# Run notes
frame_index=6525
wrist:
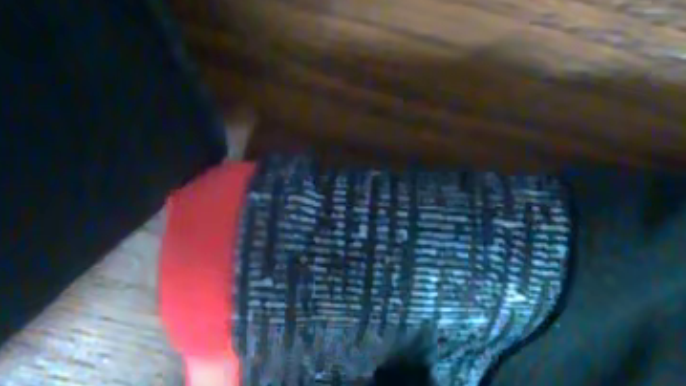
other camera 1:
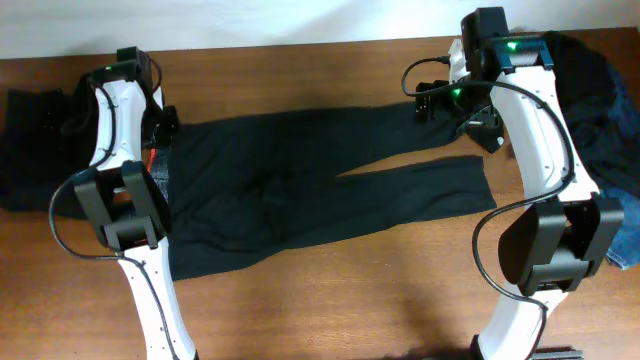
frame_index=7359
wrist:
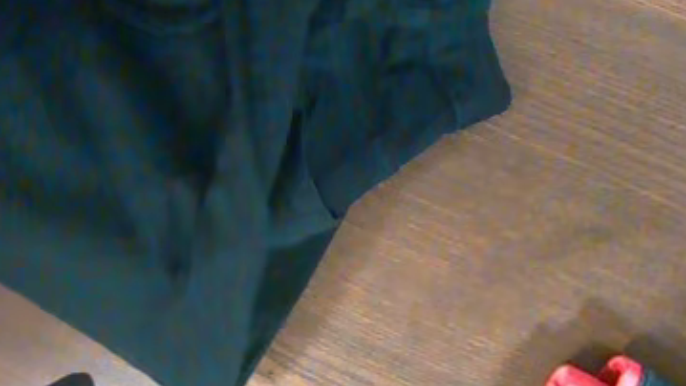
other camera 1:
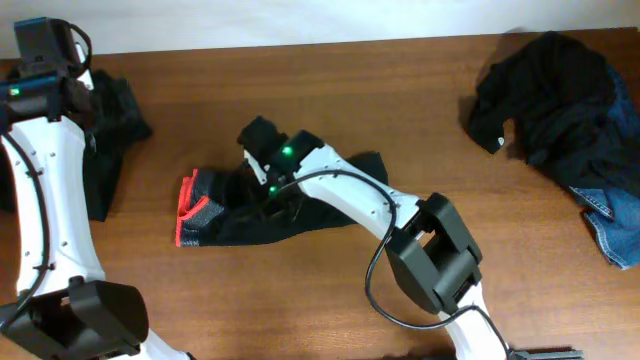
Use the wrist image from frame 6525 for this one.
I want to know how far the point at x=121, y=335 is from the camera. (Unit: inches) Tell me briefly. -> 4.2 inches or so.
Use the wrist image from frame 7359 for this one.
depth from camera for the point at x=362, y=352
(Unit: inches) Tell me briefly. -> Around 13.7 inches.
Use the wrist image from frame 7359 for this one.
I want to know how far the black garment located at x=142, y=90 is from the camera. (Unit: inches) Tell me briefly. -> 12.3 inches, roughly.
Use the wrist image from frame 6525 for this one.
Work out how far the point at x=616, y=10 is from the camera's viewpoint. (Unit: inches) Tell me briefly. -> I'd estimate 2.9 inches.
